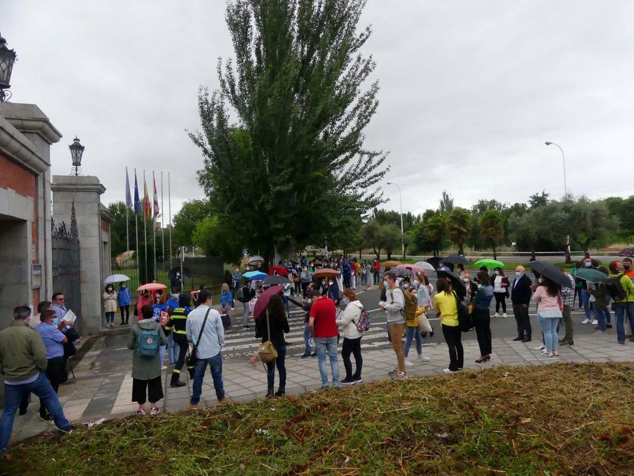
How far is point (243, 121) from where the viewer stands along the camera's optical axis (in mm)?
21062

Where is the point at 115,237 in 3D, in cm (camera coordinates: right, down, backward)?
(-2666, -3, -6325)

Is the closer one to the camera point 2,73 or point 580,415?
point 580,415

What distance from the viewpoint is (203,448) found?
5082mm

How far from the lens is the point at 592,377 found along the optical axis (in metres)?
6.72

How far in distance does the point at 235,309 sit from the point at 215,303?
2.48m

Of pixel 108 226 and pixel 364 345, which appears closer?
pixel 364 345

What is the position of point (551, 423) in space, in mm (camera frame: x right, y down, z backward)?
(2457, 1948, -5016)

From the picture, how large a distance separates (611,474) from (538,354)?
504 centimetres

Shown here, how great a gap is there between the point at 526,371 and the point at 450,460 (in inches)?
133

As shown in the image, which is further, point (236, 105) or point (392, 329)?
point (236, 105)

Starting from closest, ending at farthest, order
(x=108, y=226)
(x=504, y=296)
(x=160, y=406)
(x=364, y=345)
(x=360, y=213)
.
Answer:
(x=160, y=406) → (x=364, y=345) → (x=504, y=296) → (x=108, y=226) → (x=360, y=213)

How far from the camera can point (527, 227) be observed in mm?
42625

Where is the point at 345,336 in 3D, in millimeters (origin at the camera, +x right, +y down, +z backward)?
(444, 1518, -7367)

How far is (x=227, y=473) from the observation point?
446cm

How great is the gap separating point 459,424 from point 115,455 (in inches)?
144

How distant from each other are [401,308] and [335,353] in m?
1.39

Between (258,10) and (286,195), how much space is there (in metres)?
8.43

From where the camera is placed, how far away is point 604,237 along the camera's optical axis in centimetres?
4012

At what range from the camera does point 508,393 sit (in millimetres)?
5941

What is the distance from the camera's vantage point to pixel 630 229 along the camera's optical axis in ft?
225

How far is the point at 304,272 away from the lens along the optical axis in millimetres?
22484

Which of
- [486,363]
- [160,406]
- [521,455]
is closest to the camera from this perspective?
[521,455]
